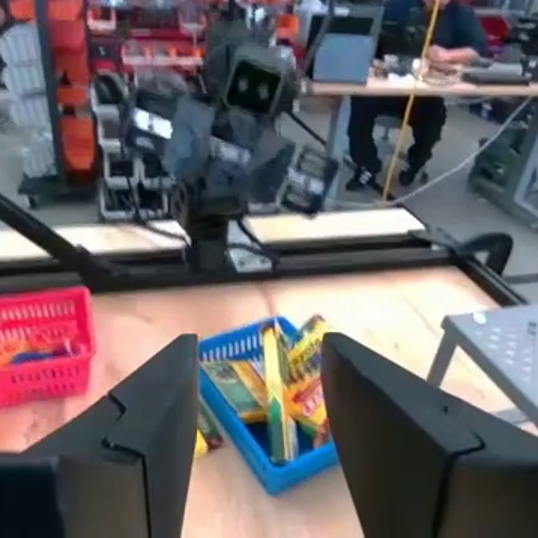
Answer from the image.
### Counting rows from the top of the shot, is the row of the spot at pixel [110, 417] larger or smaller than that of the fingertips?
larger

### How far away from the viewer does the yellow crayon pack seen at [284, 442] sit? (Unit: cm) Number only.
36.0

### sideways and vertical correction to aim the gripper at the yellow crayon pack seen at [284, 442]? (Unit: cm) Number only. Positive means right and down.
4.3, 19.1

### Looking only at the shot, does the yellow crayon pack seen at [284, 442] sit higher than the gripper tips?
no

